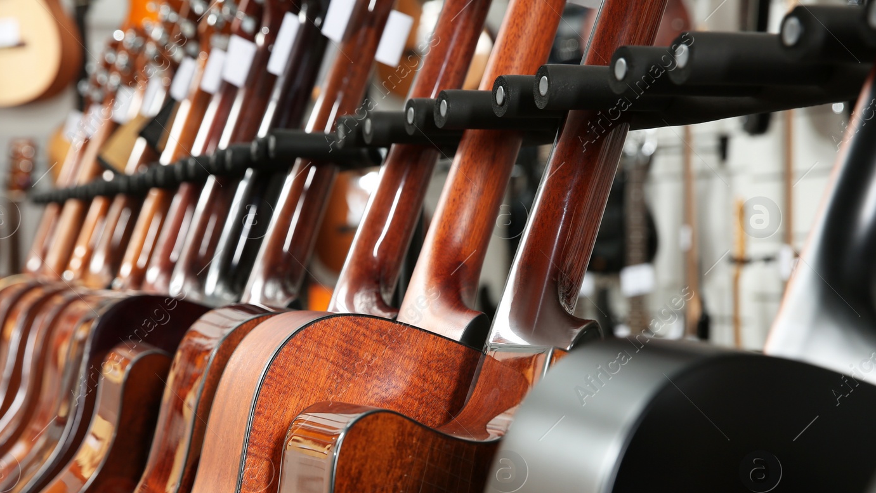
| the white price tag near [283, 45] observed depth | 1.810 metres |
